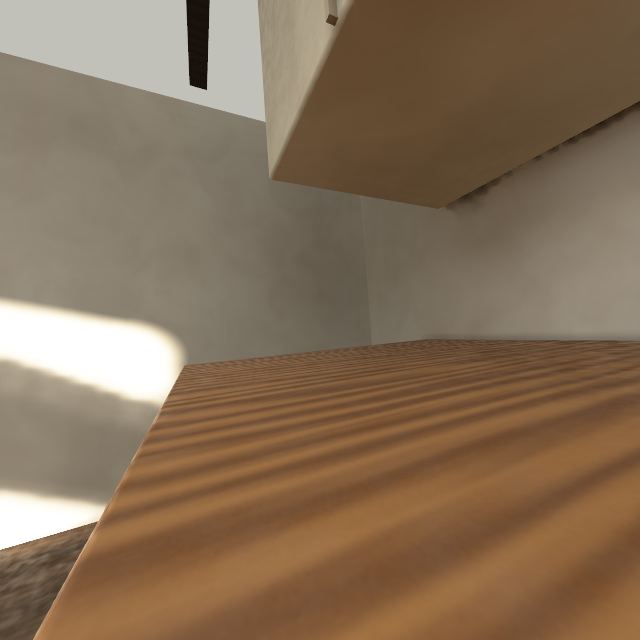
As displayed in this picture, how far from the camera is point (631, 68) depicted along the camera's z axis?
0.699 m

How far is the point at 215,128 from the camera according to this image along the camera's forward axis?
1.948m

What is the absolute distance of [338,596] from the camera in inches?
4.32

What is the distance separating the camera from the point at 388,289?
1.996 metres

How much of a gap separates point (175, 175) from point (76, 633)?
223.4 centimetres

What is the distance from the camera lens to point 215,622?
10.3 centimetres

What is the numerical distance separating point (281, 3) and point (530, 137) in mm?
952

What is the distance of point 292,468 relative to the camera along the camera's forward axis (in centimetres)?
21.5

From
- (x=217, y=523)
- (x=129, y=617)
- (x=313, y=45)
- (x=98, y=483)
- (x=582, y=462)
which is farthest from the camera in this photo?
(x=98, y=483)

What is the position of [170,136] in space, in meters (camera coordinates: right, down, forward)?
(-1.028, -1.262, 1.820)

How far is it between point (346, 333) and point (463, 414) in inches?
78.42

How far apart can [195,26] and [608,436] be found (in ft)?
7.010

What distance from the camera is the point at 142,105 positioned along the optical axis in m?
1.761

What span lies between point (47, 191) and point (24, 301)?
0.649 meters

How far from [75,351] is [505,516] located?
207.0 cm

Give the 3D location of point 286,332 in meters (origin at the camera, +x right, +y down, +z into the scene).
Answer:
(-0.263, 0.098, 2.077)

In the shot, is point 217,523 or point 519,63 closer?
point 217,523

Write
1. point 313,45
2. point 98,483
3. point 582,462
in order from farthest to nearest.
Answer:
1. point 98,483
2. point 313,45
3. point 582,462

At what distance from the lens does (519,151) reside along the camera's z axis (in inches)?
40.15

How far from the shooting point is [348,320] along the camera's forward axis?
2.316 meters

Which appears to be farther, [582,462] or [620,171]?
[620,171]

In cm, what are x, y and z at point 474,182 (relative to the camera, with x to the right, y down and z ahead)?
(71.7, -63.8, 122.9)

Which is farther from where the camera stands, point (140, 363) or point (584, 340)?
point (140, 363)
